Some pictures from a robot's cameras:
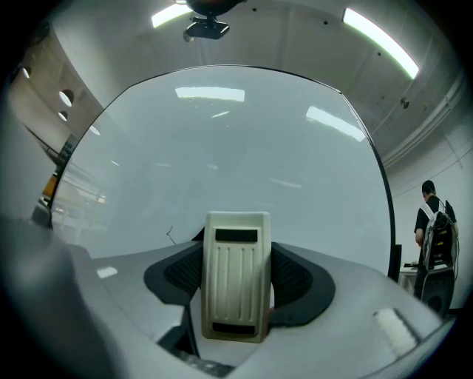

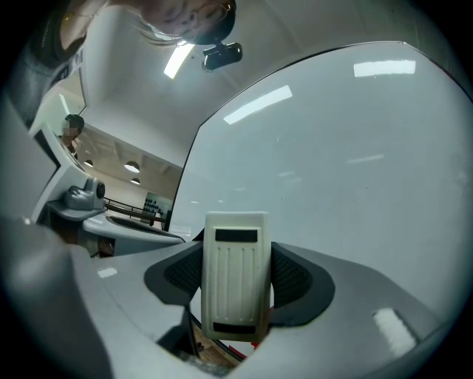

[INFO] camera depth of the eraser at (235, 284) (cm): 6.4
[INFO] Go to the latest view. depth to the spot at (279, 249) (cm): 7.1
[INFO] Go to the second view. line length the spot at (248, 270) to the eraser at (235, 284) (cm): 1.5
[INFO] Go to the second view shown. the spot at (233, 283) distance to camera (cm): 6.5
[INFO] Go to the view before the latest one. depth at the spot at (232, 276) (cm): 6.8
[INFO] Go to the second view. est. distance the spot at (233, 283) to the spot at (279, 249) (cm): 4.1
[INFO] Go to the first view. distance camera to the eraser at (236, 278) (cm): 6.7
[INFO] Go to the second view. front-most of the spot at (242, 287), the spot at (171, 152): spot at (242, 287)
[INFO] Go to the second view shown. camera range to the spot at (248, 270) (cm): 6.8
